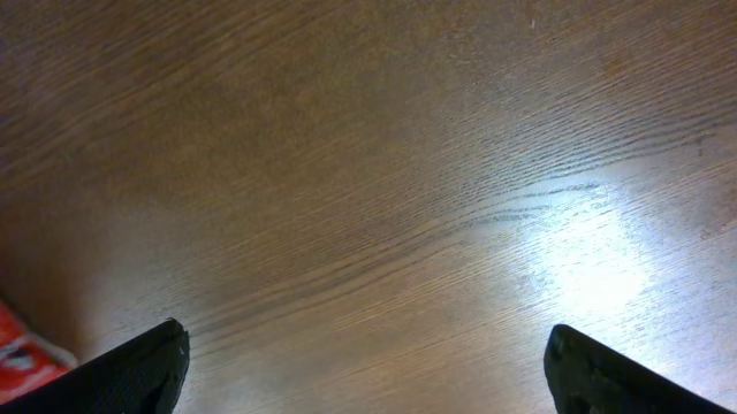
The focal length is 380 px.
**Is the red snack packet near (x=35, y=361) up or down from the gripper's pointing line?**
Down.

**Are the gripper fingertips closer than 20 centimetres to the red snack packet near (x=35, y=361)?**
No.

